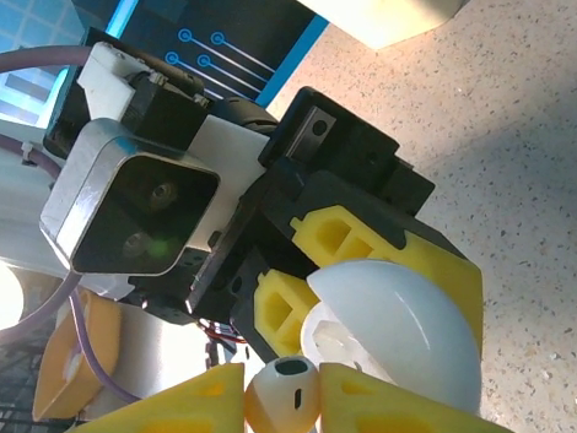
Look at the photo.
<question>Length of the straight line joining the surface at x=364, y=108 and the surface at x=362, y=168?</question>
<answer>29.9 centimeters.</answer>
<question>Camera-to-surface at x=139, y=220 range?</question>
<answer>14.4 centimeters.</answer>
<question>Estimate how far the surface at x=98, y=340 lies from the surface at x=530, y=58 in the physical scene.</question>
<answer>69.5 centimeters.</answer>
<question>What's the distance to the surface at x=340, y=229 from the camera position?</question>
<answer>15.4 centimeters.</answer>
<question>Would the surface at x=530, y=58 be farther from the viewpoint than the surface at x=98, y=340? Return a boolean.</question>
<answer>False</answer>
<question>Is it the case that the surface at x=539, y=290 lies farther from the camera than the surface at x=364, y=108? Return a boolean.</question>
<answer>False</answer>
